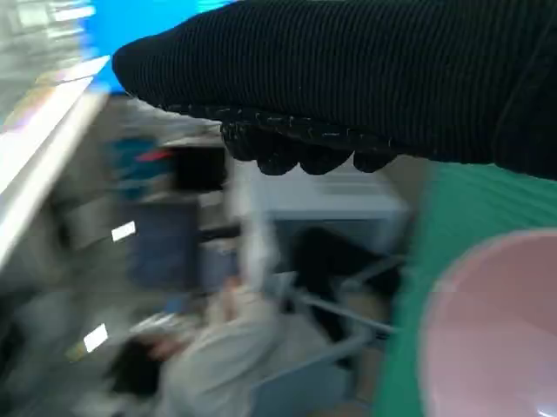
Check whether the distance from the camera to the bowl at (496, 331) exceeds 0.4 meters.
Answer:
No.
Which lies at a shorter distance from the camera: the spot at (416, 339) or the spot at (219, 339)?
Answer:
The spot at (416, 339).
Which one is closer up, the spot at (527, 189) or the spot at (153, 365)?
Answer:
The spot at (527, 189).
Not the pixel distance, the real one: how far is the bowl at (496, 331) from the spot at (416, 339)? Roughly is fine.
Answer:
0.29 meters.
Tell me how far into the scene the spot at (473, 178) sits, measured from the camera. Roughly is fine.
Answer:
0.38 meters.
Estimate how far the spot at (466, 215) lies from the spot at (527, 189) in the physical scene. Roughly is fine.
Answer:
0.07 meters.
